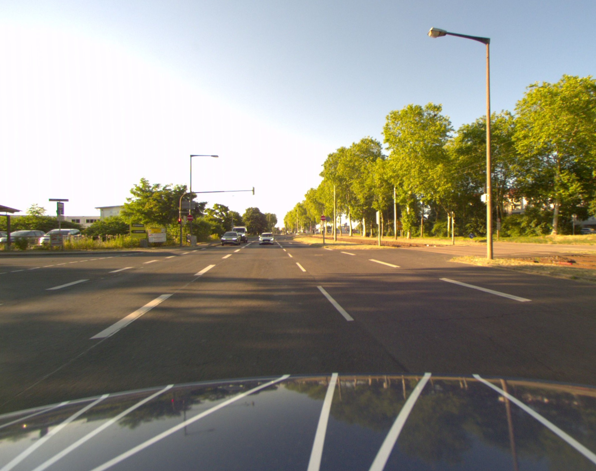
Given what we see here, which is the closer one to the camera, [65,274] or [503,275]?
[503,275]

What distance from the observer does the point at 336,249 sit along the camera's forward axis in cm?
2475

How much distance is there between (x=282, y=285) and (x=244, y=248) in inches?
772

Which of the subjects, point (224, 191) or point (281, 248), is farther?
point (224, 191)

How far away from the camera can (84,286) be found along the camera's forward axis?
386 inches

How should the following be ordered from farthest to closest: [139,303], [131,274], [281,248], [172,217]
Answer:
[172,217] > [281,248] > [131,274] > [139,303]

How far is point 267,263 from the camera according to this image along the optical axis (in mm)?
14165

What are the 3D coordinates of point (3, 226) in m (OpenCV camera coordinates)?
(-36.33, -1.07, 40.01)

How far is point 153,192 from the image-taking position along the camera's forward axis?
31624 millimetres

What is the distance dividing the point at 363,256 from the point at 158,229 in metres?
20.2

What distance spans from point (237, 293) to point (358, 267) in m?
6.06

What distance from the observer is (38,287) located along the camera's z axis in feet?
32.4

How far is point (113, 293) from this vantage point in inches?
332

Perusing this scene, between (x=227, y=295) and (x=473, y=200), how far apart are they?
64237 mm

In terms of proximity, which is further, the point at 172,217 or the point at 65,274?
the point at 172,217

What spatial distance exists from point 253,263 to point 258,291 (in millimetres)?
6821

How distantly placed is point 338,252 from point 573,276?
14186 millimetres

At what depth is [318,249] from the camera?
984 inches

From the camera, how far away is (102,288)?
9250 millimetres

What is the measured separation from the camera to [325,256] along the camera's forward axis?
17.2 metres

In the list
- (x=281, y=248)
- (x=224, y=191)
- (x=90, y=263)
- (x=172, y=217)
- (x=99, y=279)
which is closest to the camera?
(x=99, y=279)

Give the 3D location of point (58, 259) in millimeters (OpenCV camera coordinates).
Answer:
(-13837, 1412, 18325)

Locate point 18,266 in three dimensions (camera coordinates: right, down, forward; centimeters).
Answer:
(-1301, 148, 1502)
